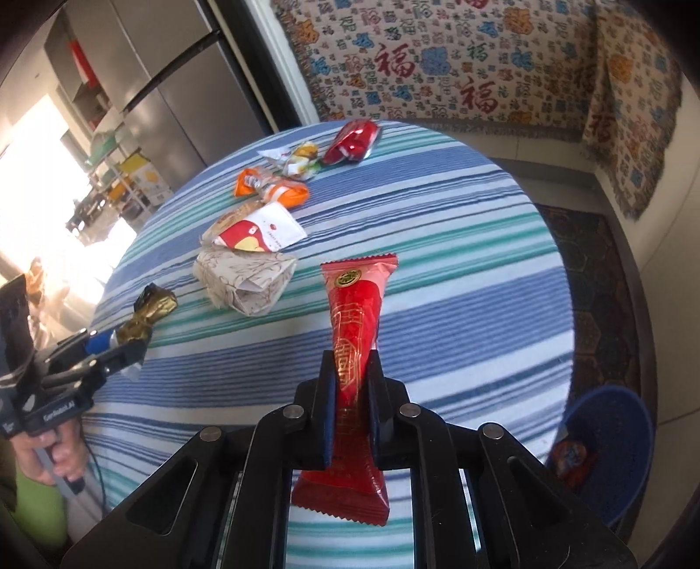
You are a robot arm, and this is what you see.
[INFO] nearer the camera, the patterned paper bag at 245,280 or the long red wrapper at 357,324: the long red wrapper
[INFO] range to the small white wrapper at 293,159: 27 cm
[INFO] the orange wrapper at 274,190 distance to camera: 26 cm
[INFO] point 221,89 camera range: 72 cm
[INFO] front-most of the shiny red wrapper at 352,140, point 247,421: point 247,421
